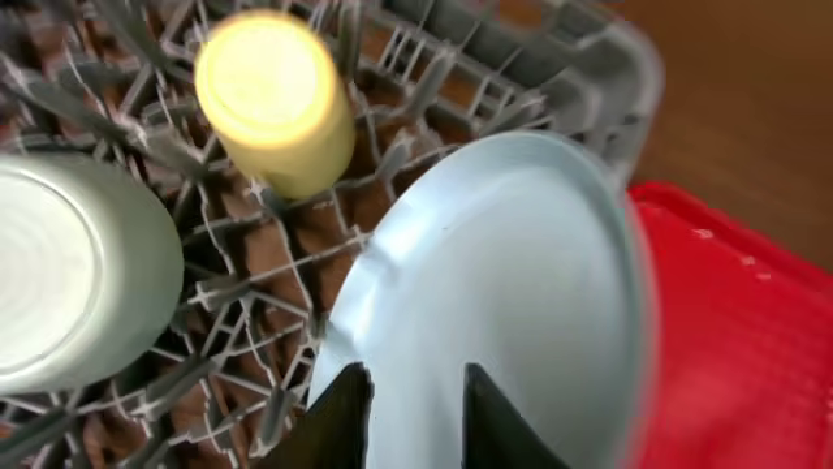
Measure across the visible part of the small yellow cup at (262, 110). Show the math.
Physical span ≈ 5.6 cm
Edge pixels: (218, 133), (339, 73)
Span in the image = √((339 - 218)² + (133 - 73)²) = 135 px
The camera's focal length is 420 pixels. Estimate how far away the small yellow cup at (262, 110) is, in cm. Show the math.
Distance from the camera = focal length · physical span / span in the image = 420 · 5.6 / 135 = 17.4 cm
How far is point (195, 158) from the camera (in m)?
0.23
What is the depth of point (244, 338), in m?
0.26
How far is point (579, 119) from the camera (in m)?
0.28
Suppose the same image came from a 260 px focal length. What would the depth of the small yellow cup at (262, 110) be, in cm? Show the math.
Distance from the camera = focal length · physical span / span in the image = 260 · 5.6 / 135 = 10.8 cm
